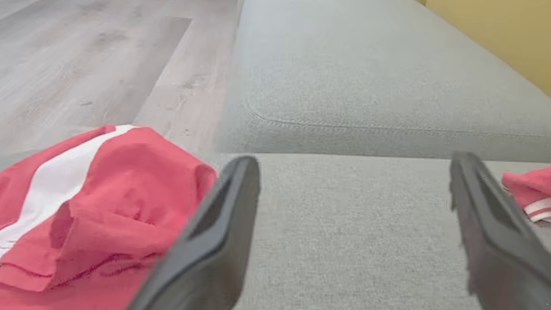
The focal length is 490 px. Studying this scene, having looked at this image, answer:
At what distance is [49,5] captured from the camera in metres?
2.407

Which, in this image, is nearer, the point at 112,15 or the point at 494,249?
the point at 494,249

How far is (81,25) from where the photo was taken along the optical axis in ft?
7.051

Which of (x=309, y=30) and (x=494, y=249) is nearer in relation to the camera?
(x=494, y=249)

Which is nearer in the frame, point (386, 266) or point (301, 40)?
point (386, 266)

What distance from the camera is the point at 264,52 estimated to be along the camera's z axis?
2.806ft

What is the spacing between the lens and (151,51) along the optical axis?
1.912 meters

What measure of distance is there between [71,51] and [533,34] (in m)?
1.549

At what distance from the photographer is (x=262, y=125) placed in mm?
662

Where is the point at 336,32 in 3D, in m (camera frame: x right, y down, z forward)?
(0.121, -0.242, 0.949)

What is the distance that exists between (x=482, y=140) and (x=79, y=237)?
55.2 centimetres

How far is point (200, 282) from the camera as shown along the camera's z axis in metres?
0.077

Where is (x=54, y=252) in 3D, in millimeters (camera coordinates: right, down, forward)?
(-127, 57, 309)

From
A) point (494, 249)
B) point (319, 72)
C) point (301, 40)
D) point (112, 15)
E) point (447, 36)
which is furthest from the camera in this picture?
point (112, 15)

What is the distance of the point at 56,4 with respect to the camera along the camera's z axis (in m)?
2.422

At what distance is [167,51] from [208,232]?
193.1 centimetres

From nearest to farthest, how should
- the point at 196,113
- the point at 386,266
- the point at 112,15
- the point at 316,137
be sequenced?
the point at 386,266
the point at 316,137
the point at 196,113
the point at 112,15

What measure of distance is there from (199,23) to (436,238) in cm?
213.4

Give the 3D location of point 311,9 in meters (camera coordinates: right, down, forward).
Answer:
(0.084, -0.339, 1.122)

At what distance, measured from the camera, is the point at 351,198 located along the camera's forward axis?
1.351 ft

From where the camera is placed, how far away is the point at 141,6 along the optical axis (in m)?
2.548

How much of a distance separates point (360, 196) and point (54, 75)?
4.742ft

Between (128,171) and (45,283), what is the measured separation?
93 millimetres
